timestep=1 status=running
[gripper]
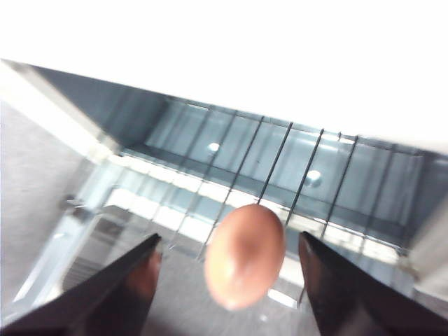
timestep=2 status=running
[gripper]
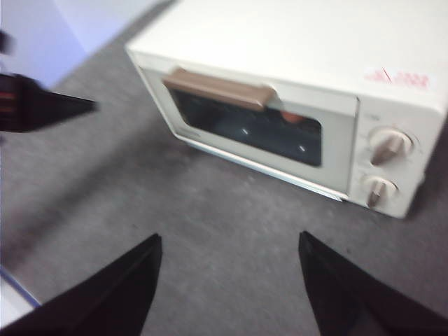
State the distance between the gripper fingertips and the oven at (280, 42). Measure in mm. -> Close to 259 mm.
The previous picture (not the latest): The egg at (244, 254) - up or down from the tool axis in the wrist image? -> Direction: down.
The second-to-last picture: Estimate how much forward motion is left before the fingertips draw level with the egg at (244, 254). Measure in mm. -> About 29 mm along the axis.
